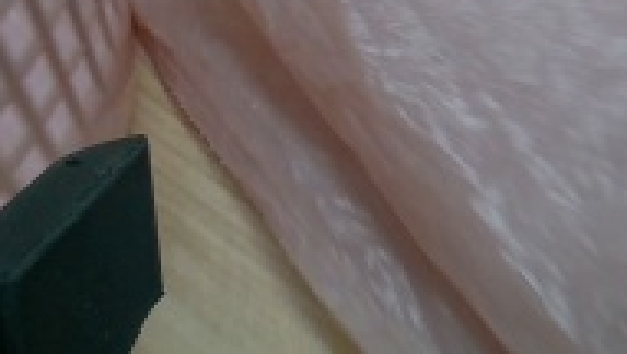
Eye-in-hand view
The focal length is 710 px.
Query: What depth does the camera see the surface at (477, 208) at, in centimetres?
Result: 14.6 centimetres
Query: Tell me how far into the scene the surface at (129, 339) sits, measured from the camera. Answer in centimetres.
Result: 9.2 centimetres
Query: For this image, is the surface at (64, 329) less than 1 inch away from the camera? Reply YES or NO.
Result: NO
